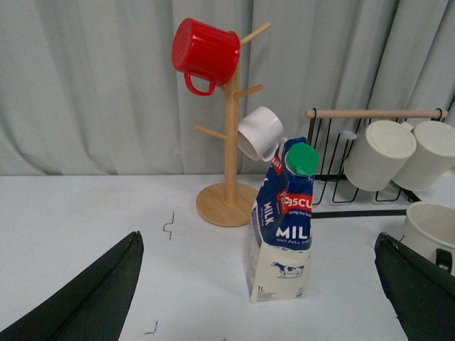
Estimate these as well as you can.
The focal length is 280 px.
(1) Depth relative to the camera, the wooden mug tree vs the cup: closer or farther?
Solution: farther
(2) Which lateral side of the cup, as seen in the photo, are the fingertips on?
Solution: right
(3) Which vertical direction in the image is the cup from the small white mug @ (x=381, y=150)? Answer up or down.
Solution: up
(4) Would the small white mug need to be nudged right or left to be horizontally centred in the image?
Solution: left
(5) The wooden mug tree is the target. Which way does the small white mug have to move in the image to reach it, right or left?
Solution: left
(6) Determine whether the small white mug is down or up from the wooden mug tree in the image.
Solution: up
